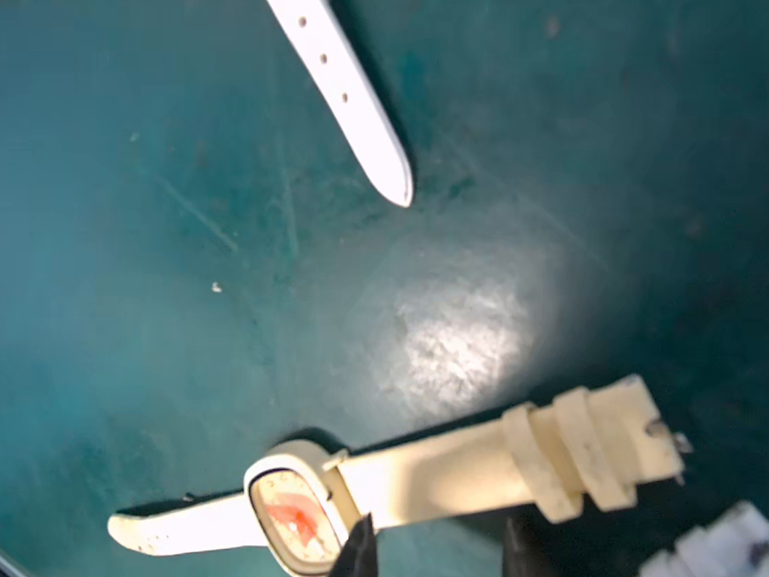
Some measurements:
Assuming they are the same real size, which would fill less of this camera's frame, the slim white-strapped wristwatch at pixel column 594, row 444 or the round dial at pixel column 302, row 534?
The round dial.

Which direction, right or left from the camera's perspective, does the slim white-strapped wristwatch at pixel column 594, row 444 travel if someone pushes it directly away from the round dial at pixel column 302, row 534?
Right.

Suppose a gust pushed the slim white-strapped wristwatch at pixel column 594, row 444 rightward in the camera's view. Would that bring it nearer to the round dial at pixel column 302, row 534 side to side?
No.

